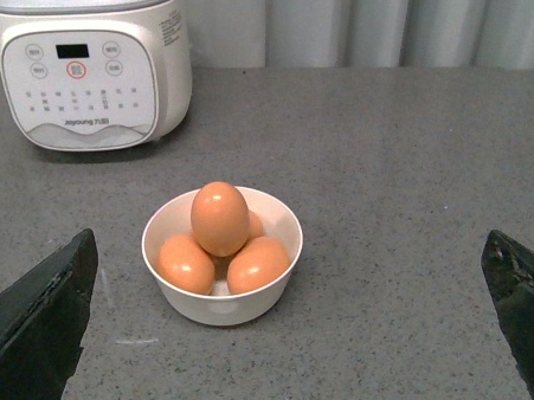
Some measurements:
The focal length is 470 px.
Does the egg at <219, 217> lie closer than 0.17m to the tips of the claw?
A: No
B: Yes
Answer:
A
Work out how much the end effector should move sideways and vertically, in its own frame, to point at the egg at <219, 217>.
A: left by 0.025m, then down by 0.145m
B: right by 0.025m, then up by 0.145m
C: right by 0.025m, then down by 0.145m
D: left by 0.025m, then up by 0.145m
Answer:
A
